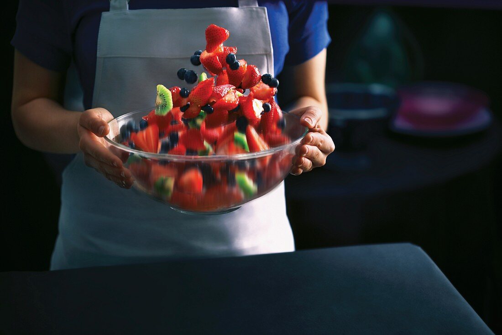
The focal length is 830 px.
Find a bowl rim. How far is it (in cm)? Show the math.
Position in the image: (199, 158)
Edge pixels: (105, 140), (298, 143)
Size in the image = sqrt((298 - 105)^2 + (143 - 140)^2) = 193 px
True size: about 26.9 cm
Distance = focal length * true size / size in the image = 830 * 26.9 / 193 = 115.7 cm
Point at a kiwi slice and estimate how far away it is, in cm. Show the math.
Position in the image: (163, 100)
Edge pixels: (162, 114), (164, 85)
Size in the image = sqrt((164 - 162)^2 + (114 - 85)^2) = 29 px
True size: about 4.5 cm
Distance = focal length * true size / size in the image = 830 * 4.5 / 29 = 128.8 cm
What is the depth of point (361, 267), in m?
1.358
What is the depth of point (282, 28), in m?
1.560
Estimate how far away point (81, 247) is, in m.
1.641
